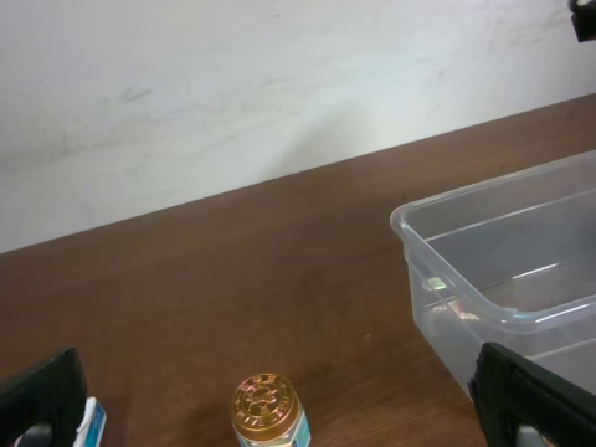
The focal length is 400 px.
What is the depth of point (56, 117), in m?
0.53
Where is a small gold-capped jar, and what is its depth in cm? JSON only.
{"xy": [270, 420], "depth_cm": 21.6}
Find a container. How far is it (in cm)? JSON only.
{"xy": [545, 275], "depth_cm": 34.4}
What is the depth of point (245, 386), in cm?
23.8
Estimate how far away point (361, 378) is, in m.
0.29
